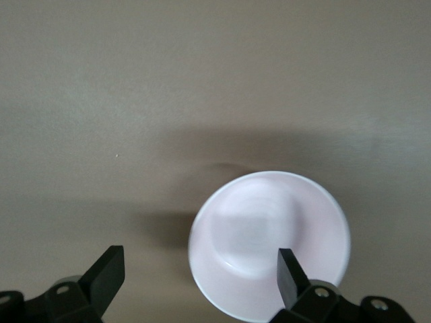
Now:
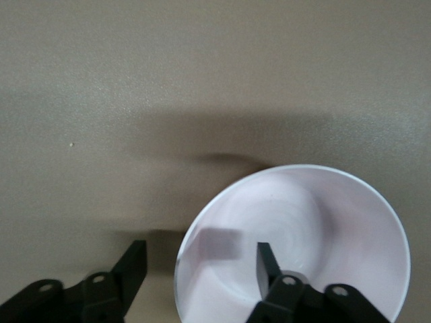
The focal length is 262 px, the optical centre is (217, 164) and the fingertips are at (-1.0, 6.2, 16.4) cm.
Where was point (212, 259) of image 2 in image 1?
[215, 239]
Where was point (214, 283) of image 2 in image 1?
[216, 257]
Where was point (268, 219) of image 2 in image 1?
[255, 211]
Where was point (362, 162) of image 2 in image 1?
[325, 170]
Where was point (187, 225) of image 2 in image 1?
[196, 211]
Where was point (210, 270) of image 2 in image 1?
[213, 247]
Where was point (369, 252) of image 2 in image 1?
[326, 237]
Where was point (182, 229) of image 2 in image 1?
[193, 213]
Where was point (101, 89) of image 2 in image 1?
[139, 117]
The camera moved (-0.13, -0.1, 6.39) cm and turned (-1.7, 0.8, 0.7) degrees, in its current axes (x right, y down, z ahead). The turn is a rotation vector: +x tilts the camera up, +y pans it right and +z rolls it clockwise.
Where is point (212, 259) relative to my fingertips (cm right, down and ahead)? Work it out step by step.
Same point in image 1: (215, 239)
Lens distortion: small
Corrected for the turn = (215, 239) rotated by (1.7, -0.8, -0.7) degrees = (212, 231)
Shift in y = 231 - 259 = -28 px
Pixels from centre = 231 - 164 = 67 px
Depth = (focal length * move down - pixels from centre * move ahead) / shift = (262 * (-0.1) - 67 * 6.39) / (-28) = (-26.2 - 428.13) / (-28) = -454.33 / (-28) = 16.2 cm
Right of the camera = (x - centre x) * depth / focal length = (212 - 217) * 16.2 / 262 = -0.3 cm
Down from the camera = (y - centre y) * depth / focal length = (259 - 164) * 16.2 / 262 = 5.9 cm
Offset = (right, down, depth) - fingertips = (-0.3, 5.9, 16.2) - (-1.0, 6.2, 16.4) = (0.7, -0.3, -0.2) cm
Between the fingers? yes
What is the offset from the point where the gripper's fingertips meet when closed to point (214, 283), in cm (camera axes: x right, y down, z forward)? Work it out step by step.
Same point in image 1: (216, 257)
Lens distortion: small
Corrected for the turn = (216, 257) rotated by (1.7, -0.8, -0.7) degrees = (213, 248)
Shift in y = 248 - 283 = -35 px
Pixels from centre = 248 - 164 = 84 px
Depth = (focal length * move down - pixels from centre * move ahead) / shift = (262 * (-0.1) - 84 * 6.39) / (-35) = (-26.2 - 536.76) / (-35) = -562.96 / (-35) = 16.1 cm
Right of the camera = (x - centre x) * depth / focal length = (214 - 217) * 16.1 / 262 = -0.2 cm
Down from the camera = (y - centre y) * depth / focal length = (283 - 164) * 16.1 / 262 = 7.3 cm
Offset = (right, down, depth) - fingertips = (-0.2, 7.3, 16.1) - (-1.0, 6.2, 16.4) = (0.8, 1.1, -0.3) cm
Between the fingers? maybe
